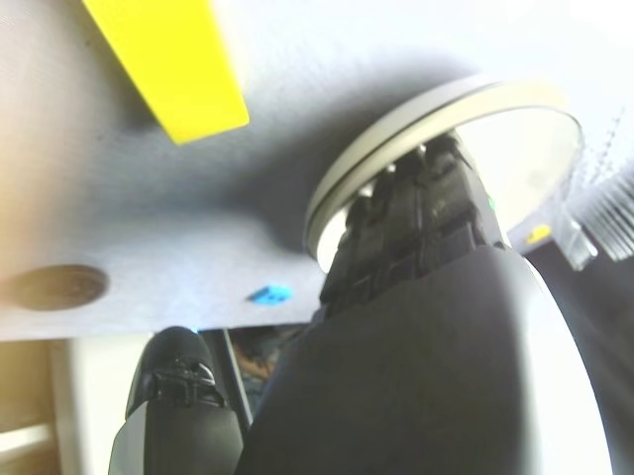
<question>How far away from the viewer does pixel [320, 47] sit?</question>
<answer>5.0 inches.</answer>
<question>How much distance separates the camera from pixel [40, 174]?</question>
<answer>5.0 inches.</answer>
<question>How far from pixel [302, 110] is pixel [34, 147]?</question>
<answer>4.1 inches.</answer>
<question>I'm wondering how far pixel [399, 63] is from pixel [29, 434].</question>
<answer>28.8 inches.</answer>
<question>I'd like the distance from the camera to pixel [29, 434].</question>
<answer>19.7 inches.</answer>
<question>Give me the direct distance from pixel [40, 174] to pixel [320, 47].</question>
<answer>4.8 inches.</answer>
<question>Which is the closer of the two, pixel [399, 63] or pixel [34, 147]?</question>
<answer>Pixel [34, 147].</answer>
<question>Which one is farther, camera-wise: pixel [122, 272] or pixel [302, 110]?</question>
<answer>Pixel [122, 272].</answer>
